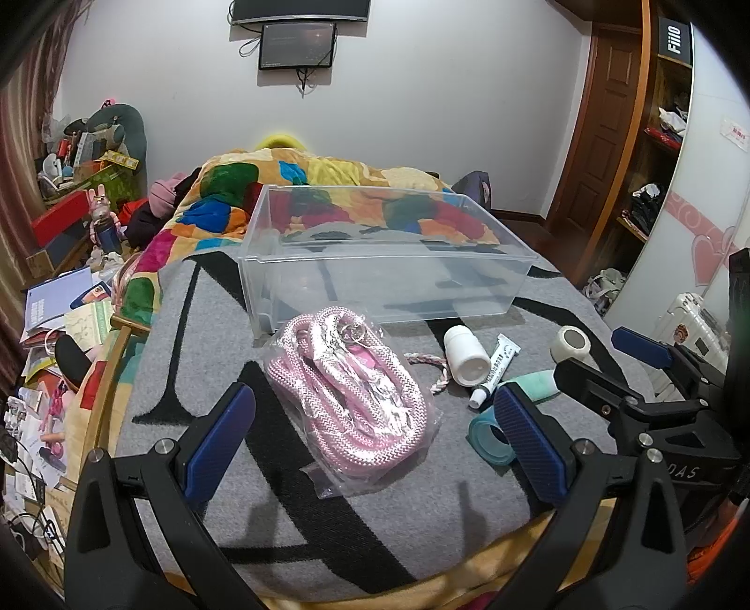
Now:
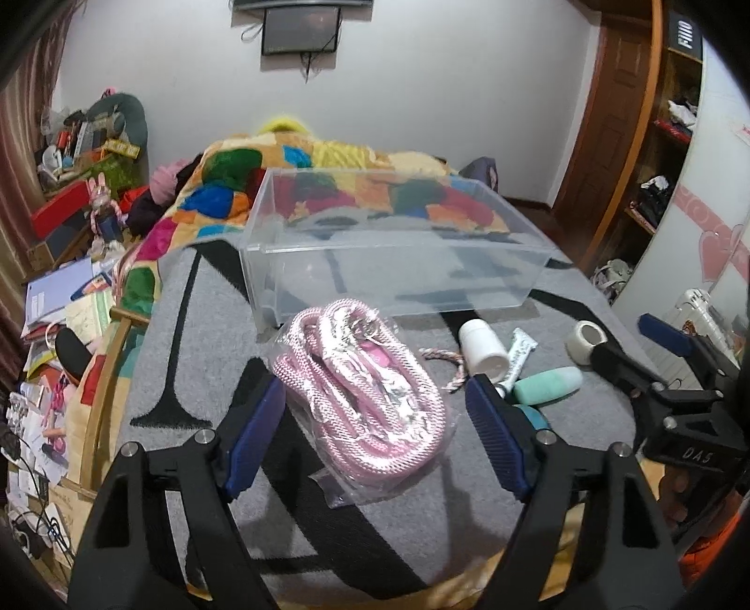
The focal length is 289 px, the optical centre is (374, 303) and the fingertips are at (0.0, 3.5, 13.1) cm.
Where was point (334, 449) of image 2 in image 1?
[323, 444]
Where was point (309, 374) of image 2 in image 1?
[301, 375]
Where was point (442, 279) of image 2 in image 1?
[430, 289]
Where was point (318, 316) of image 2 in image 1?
[309, 322]
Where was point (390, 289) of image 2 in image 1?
[379, 298]
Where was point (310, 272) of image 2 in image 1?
[304, 283]
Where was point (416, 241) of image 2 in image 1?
[405, 253]
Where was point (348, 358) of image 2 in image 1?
[337, 359]
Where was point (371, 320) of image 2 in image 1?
[359, 325]
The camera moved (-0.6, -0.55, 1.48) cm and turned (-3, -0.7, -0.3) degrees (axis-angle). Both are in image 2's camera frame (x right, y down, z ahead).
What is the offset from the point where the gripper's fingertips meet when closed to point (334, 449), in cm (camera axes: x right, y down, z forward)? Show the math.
In image 1: (323, 444)
Lens distortion: significant, but it mostly cancels in the depth
With the camera's turn undone = (323, 444) rotated by (3, 0.7, 0.3) degrees = (327, 425)
Disparity in y = 425 - 449 = -24 px
Pixels from centre = 425 - 303 = 122 px
Depth = (focal length * move down - pixels from centre * move ahead) / disparity = (289 * (-0.55) - 122 * 1.48) / (-24) = (-158.95 - 180.56) / (-24) = -339.51 / (-24) = 14.1 cm
Right of the camera: about -2.2 cm
Down from the camera: about 7.8 cm
From the fingertips = (right, down, depth) - fingertips = (-2.2, 7.8, 14.1) - (0.0, 3.5, 13.1) = (-2.2, 4.3, 1.0) cm
Would closing now pinch that exact spot? no
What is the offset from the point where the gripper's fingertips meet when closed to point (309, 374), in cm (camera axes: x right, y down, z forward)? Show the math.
In image 1: (301, 375)
Lens distortion: small
With the camera's turn undone = (301, 375) rotated by (3, 0.7, 0.3) degrees = (305, 359)
Disparity in y = 359 - 374 = -15 px
Pixels from centre = 359 - 303 = 56 px
Depth = (focal length * move down - pixels from centre * move ahead) / disparity = (289 * (-0.55) - 56 * 1.48) / (-15) = (-158.95 - 82.88) / (-15) = -241.83 / (-15) = 16.1 cm
Right of the camera: about -3.8 cm
Down from the camera: about 4.1 cm
From the fingertips = (right, down, depth) - fingertips = (-3.8, 4.1, 16.1) - (0.0, 3.5, 13.1) = (-3.8, 0.6, 3.0) cm
Would closing now pinch that exact spot? no
